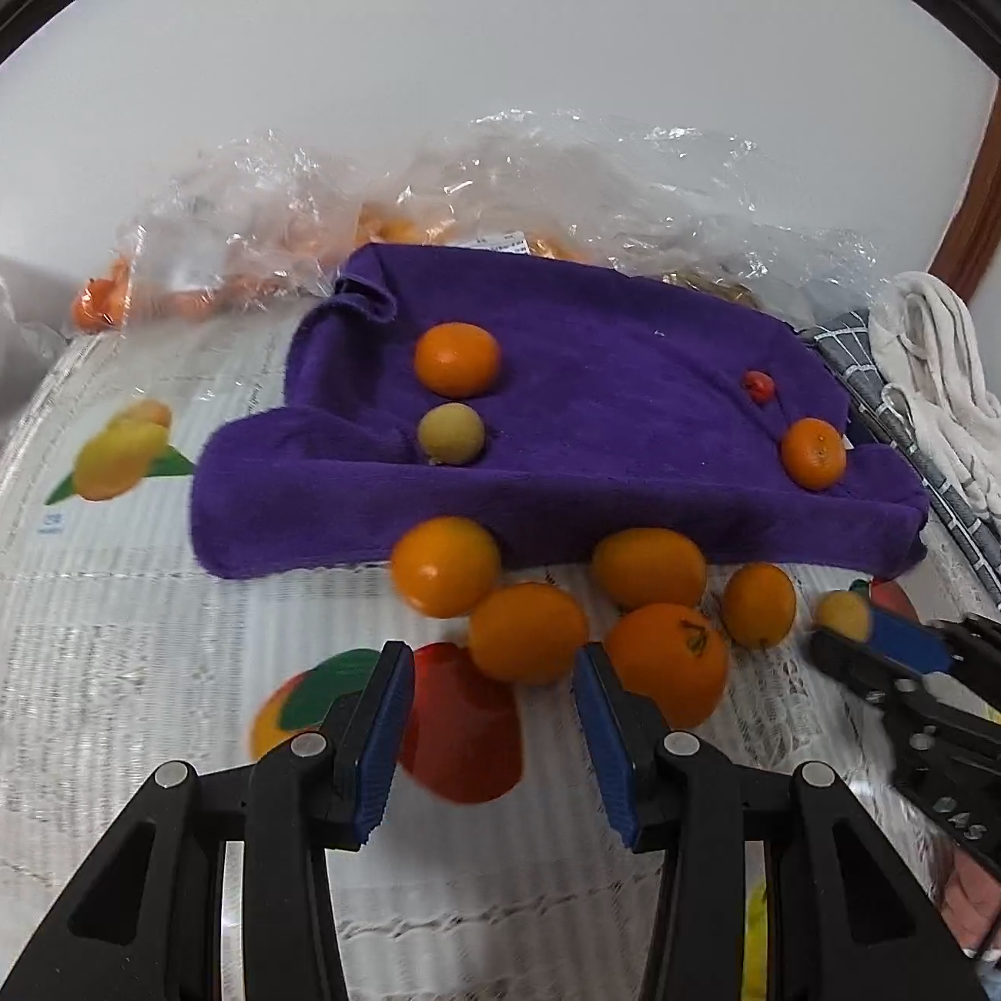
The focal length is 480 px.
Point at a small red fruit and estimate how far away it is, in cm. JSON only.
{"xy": [758, 386], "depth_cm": 26.0}
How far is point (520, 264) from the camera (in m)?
0.272
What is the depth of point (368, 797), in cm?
7.0
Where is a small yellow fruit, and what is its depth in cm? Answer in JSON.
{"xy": [842, 613], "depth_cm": 15.0}
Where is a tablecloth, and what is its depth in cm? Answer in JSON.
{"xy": [117, 694], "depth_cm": 11.5}
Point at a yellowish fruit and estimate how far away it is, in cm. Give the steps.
Location: (452, 434)
Endpoints: (417, 434), (487, 434)
Span in pixels = 487 - 417 = 70 px
Actual span: about 2.7 cm
Distance from the camera = focal length * actual span / span in pixels = 480 * 2.7 / 70 = 18.5 cm
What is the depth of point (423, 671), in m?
0.144
